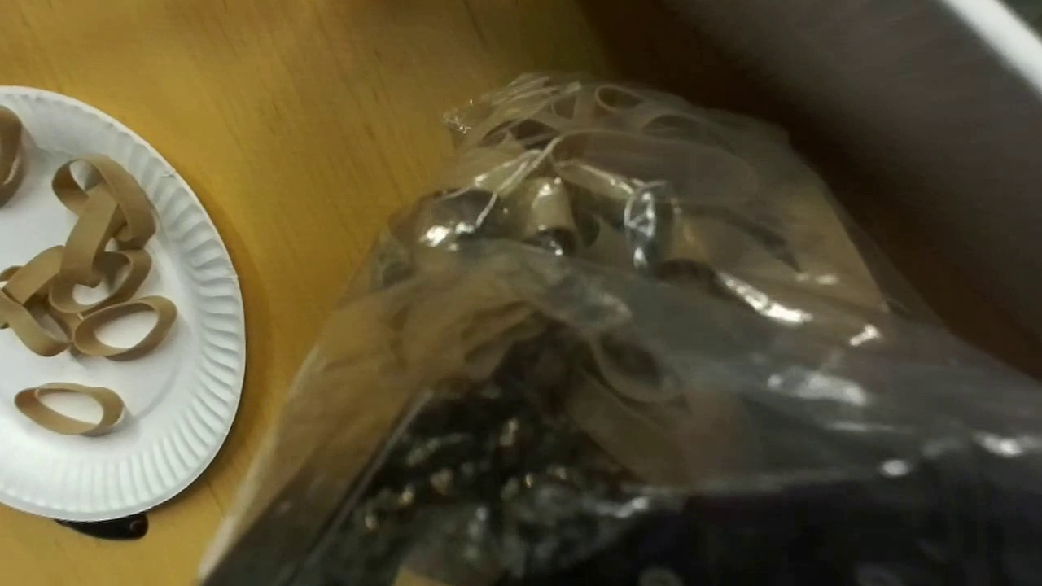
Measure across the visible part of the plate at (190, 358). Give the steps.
Physical size ≈ 20.2 cm
Edges: (122, 124), (122, 518)
Size in pixels = 518 − 124 = 394 px
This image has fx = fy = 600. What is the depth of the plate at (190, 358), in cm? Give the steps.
Depth = focal length × physical size ÷ size in pixels = 600 × 20.2 ÷ 394 = 30.8 cm
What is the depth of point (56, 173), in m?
0.282
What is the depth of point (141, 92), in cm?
28.4
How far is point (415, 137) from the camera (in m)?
0.267
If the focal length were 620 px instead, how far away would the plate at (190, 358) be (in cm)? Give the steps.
Depth = focal length × physical size ÷ size in pixels = 620 × 20.2 ÷ 394 = 31.8 cm
